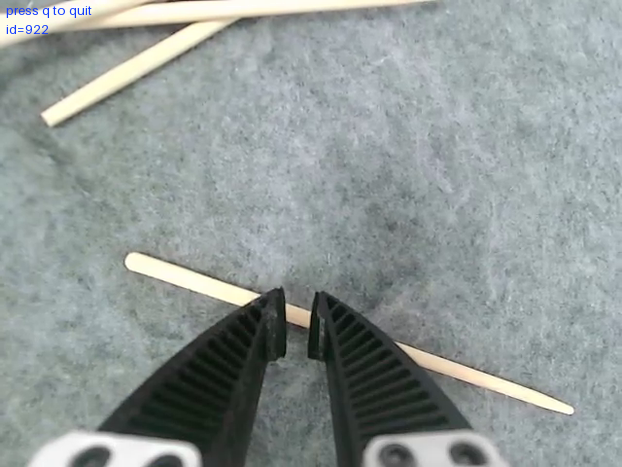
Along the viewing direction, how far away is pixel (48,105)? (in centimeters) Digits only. 13.1
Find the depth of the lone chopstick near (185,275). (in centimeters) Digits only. 13.6
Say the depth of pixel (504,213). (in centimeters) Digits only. 19.2
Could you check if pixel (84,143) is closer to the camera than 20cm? Yes.
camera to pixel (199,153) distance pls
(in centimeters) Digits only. 14.6
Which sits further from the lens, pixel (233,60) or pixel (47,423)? pixel (233,60)
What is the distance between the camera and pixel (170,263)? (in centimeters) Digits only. 13.8
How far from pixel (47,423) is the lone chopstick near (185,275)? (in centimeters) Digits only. 5.4
